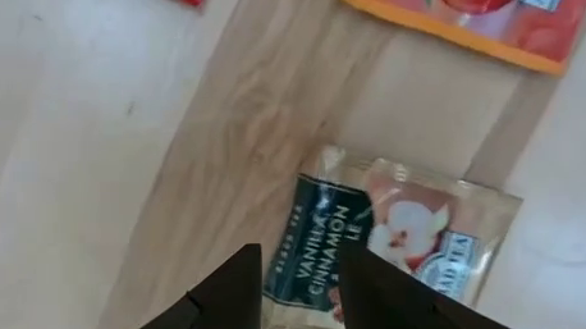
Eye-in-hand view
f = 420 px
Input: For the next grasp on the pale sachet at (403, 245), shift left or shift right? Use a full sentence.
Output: To center on the pale sachet at (403, 245), the arm must translate right.
